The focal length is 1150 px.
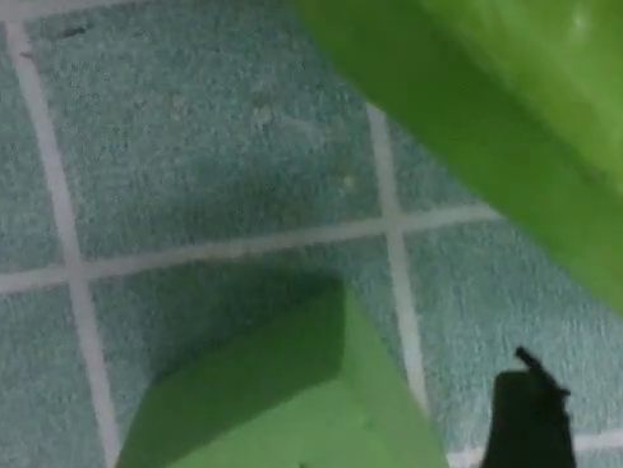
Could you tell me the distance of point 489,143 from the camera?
14.2 cm

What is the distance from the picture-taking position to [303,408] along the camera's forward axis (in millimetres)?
154

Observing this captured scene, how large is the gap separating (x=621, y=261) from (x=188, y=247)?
0.244 feet

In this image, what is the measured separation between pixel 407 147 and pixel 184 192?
3.7 cm

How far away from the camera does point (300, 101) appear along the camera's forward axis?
0.604 ft

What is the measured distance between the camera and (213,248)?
7.45 inches

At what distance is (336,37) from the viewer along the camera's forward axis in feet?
0.473

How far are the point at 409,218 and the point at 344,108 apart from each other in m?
0.021

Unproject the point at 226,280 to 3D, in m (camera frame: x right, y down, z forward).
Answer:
(-0.014, 0.008, 0.191)

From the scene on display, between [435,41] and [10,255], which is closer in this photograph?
[435,41]

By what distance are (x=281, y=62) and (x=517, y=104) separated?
2.25 inches

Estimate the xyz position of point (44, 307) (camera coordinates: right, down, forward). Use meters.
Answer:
(-0.043, 0.012, 0.191)

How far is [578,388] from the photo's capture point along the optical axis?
10.7cm

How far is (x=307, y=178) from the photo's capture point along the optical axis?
0.187m

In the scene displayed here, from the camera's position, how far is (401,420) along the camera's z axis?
174 mm

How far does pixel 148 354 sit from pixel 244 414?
1.59 inches

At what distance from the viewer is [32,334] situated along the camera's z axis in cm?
19.2

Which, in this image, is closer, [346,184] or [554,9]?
[554,9]

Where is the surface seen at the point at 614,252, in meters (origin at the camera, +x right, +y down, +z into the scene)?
(0.038, 0.002, 0.143)

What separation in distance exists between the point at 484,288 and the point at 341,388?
0.154ft
